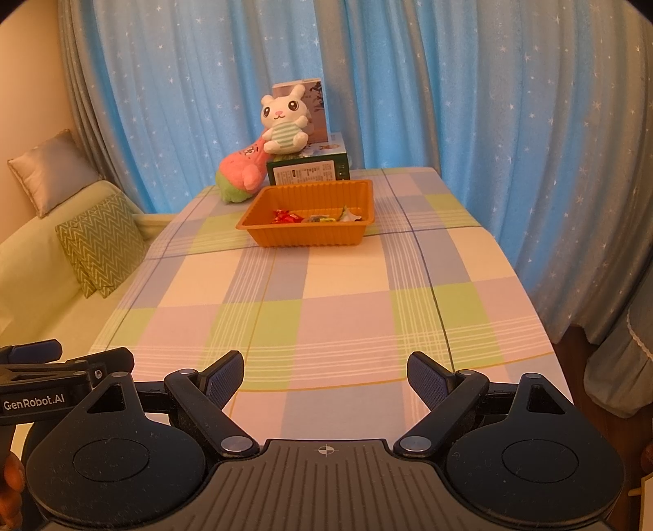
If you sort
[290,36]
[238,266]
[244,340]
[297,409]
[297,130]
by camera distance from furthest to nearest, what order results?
1. [290,36]
2. [297,130]
3. [238,266]
4. [244,340]
5. [297,409]

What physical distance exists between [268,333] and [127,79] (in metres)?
1.418

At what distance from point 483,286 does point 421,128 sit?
628 mm

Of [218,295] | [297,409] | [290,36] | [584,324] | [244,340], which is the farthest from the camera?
[584,324]

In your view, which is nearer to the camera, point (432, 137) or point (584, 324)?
point (432, 137)

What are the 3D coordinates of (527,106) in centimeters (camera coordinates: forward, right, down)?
(68.1, 63.3, -55.0)

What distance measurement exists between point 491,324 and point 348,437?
0.866 feet

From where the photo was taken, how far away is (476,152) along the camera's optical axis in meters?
0.875

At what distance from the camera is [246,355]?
42.8cm

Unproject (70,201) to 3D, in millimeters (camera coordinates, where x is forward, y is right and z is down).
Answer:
(1056, -1232, -389)

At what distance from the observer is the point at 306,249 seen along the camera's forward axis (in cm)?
61.5

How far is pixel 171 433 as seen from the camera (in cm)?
5.6

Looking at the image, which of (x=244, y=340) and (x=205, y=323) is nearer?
(x=244, y=340)

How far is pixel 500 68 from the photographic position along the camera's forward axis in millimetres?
626

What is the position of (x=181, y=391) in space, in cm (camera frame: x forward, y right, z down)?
(7.7, -4.2, 3.1)

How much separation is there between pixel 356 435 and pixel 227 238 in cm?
53.5

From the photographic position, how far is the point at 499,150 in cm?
79.6

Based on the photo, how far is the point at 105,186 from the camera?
1236mm

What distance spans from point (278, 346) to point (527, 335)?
1.218ft

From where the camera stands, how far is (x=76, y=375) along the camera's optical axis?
0.347ft

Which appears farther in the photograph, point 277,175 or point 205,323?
point 277,175

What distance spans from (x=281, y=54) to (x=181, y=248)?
28.33 inches

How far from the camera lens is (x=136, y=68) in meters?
0.927
